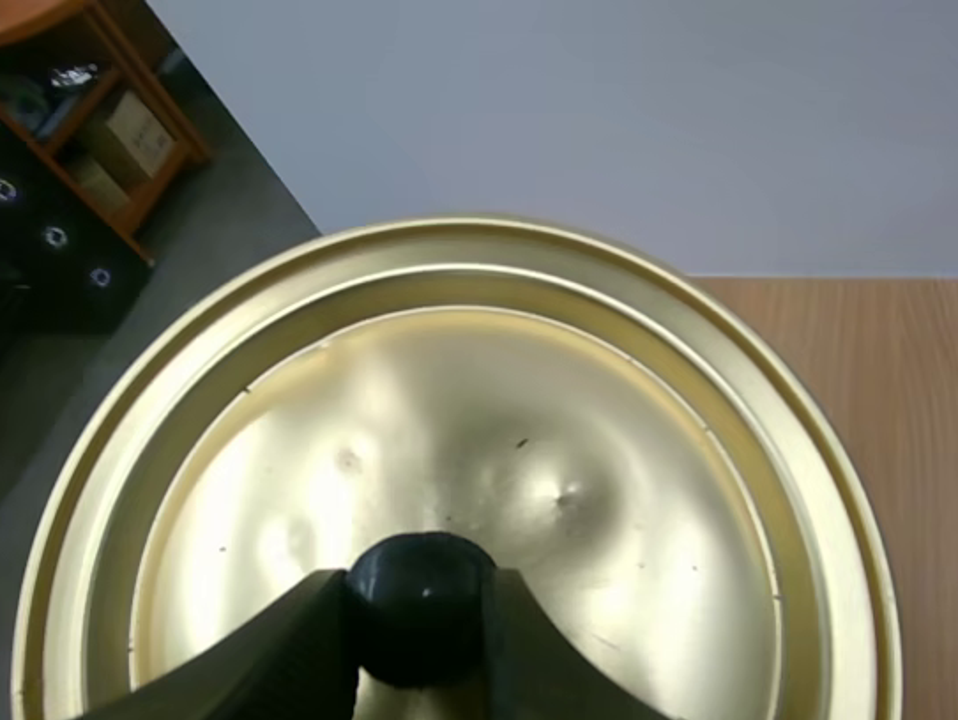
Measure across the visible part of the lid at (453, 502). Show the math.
Actual size ~ 16.4 cm
Endpoints: (75, 451), (884, 562)
Apparent size = sqrt((884 - 75)**2 + (562 - 451)**2) = 817 px
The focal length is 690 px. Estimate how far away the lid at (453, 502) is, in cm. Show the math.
Depth = focal length * actual size / apparent size = 690 * 16.4 / 817 = 13.9 cm
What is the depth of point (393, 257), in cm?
15.6
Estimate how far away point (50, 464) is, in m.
1.75
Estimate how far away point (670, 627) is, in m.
0.14
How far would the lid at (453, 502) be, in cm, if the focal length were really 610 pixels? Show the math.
Depth = focal length * actual size / apparent size = 610 * 16.4 / 817 = 12.2 cm
